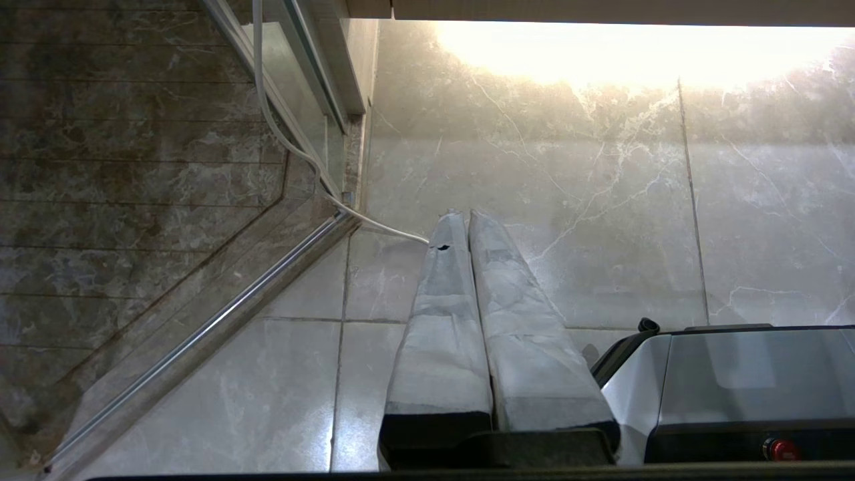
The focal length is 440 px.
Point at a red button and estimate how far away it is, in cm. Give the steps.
Pixel: (772, 449)
Endpoints: (762, 449), (797, 449)
Span in pixels = 797 − 762 = 35 px
True span ≈ 3.1 cm
Depth = focal length × true span / span in pixels = 440 × 3.1 / 35 = 39.0 cm
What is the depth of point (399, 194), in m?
0.72
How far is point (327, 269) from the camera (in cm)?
68.3
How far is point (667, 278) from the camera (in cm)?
68.1
